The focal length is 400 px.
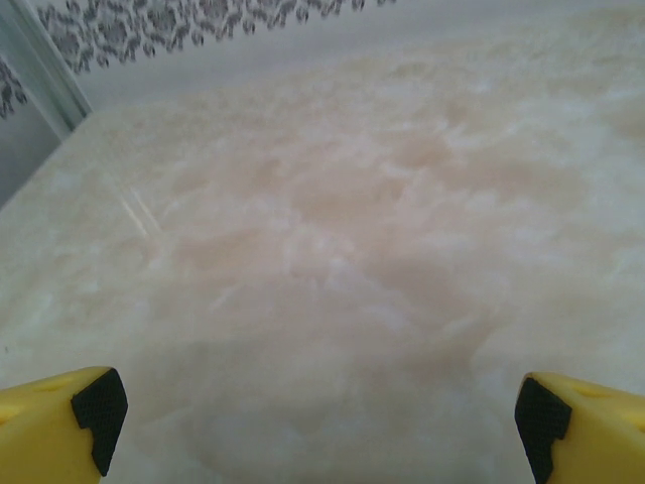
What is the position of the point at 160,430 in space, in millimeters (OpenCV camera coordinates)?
(-65, 77, 164)

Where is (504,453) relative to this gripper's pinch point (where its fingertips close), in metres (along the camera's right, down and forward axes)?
(0.063, 0.036, 0.038)

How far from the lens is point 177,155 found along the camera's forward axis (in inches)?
13.33

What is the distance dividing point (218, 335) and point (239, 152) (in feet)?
0.57

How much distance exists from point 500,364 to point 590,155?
0.503ft

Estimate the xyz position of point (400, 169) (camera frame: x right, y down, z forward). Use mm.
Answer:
(55, -49, 258)

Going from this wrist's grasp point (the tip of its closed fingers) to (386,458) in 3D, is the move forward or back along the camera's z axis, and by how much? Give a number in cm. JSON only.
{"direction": "forward", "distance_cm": 4.5}

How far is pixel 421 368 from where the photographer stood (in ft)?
0.52

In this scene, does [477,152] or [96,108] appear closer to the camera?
[477,152]

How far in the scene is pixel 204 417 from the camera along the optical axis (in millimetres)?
163

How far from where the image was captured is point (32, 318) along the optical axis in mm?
230

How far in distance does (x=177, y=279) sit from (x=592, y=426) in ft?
0.67

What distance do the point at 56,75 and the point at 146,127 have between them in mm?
167

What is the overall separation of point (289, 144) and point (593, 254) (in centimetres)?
21.4

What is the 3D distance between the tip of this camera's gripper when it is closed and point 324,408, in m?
0.07

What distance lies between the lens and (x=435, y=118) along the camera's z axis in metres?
0.29

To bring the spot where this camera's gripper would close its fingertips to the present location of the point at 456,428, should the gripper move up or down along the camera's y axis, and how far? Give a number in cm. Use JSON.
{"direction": "down", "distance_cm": 3.1}

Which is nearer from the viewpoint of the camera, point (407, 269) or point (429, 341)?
point (429, 341)

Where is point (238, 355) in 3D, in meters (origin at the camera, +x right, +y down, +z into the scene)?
(-0.036, 0.051, 0.182)

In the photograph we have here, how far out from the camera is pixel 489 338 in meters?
0.16

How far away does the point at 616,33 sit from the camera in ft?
1.09

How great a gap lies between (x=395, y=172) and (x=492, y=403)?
6.07 inches

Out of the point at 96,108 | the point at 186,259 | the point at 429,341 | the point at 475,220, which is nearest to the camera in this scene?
the point at 429,341

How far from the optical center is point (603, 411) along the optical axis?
0.07 m

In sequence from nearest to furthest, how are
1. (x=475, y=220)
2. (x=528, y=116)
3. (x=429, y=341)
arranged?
(x=429, y=341) < (x=475, y=220) < (x=528, y=116)

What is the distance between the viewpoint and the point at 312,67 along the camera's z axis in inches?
16.47

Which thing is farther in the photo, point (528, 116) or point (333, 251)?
point (528, 116)
